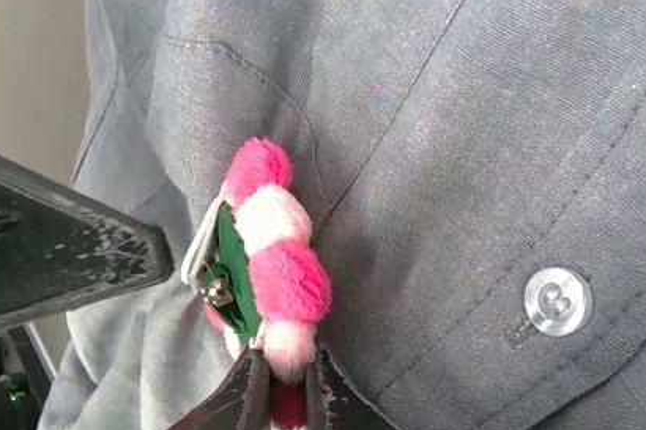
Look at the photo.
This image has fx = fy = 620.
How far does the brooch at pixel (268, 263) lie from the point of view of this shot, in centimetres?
Depth: 12.2 centimetres.
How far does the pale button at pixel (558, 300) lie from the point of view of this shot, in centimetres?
Depth: 10.2 centimetres.
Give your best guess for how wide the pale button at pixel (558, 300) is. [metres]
It's about 0.011 metres across.
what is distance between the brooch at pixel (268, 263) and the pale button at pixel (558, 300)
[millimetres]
About 54 millimetres.
